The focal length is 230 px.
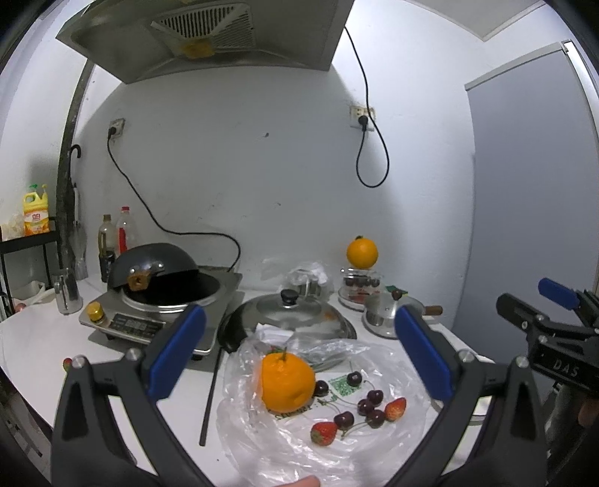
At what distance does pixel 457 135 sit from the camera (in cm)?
74.7

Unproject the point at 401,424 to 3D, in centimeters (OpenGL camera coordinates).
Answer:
(15.2, -26.8, -23.3)

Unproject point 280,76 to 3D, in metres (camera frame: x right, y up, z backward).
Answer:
(-0.065, 0.603, -0.678)

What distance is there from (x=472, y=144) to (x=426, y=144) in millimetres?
301

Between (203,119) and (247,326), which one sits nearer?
(247,326)

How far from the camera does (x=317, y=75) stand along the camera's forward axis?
2.247 ft

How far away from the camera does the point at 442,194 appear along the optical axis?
78.2 centimetres

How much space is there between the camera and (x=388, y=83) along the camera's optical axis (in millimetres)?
701

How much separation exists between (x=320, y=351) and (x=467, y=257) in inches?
34.28

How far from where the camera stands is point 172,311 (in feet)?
1.293

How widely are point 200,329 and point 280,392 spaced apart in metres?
0.215

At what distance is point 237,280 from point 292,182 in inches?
14.19

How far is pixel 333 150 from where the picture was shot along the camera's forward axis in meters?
0.733

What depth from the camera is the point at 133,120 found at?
0.654m

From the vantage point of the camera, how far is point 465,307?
0.599 meters

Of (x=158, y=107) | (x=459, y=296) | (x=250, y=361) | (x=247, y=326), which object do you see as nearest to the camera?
(x=250, y=361)

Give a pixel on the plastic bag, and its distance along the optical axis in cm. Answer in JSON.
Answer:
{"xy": [322, 423], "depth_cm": 22.9}

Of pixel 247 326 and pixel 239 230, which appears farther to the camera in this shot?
pixel 239 230
